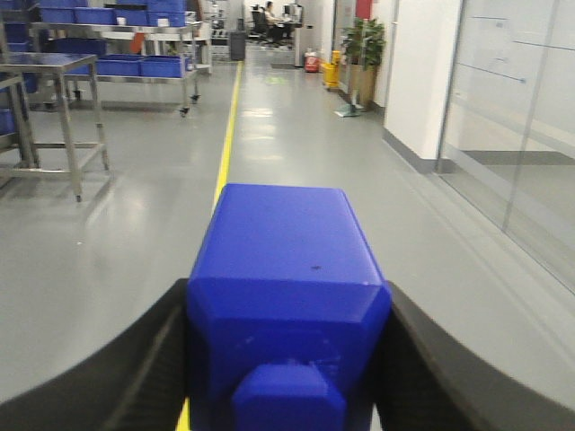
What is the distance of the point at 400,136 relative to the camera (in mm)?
3667

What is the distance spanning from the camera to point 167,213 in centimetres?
251.9

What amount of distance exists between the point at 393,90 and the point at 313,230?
12.825 feet

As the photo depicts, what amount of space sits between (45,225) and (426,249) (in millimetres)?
1954

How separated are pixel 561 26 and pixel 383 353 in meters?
2.409

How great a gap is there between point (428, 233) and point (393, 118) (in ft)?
5.437

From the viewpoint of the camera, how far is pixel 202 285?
0.099m

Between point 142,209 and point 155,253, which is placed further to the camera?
point 142,209

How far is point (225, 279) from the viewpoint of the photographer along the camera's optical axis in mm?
101

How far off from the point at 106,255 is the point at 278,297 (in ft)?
7.096

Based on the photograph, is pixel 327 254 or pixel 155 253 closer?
pixel 327 254

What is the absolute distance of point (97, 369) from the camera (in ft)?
0.250

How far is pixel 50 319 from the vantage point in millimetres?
1661

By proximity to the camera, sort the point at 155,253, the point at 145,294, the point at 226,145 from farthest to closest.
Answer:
the point at 226,145 > the point at 155,253 > the point at 145,294

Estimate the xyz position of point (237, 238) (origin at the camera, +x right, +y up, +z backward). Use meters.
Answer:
(-0.014, -0.010, -0.119)

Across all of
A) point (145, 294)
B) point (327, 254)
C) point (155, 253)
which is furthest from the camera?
point (155, 253)

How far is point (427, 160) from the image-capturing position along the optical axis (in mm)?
3264

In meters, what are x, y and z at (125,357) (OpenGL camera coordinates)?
(-0.029, -0.028, -0.081)

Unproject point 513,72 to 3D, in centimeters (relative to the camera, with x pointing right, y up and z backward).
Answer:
(118.1, 68.8, -237.9)

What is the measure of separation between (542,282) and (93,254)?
204.1 centimetres

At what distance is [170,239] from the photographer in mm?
2241

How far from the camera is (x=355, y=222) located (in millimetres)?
148

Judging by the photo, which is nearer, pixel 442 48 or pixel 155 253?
pixel 155 253
